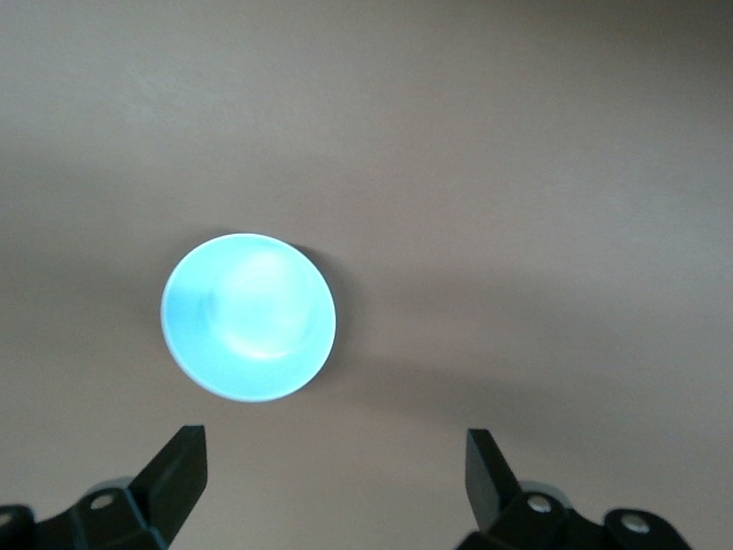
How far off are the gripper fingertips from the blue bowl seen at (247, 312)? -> about 0.199 m
